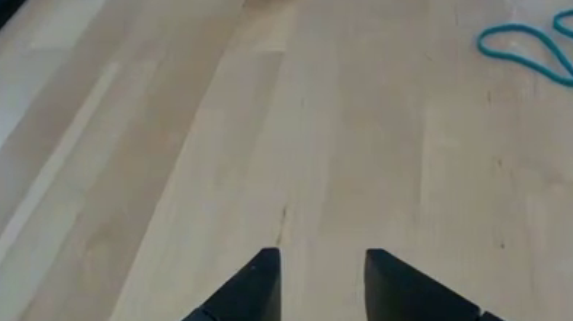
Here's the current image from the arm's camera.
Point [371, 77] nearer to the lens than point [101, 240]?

no

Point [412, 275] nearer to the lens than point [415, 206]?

yes

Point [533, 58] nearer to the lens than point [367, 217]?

no

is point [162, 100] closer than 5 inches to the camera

no

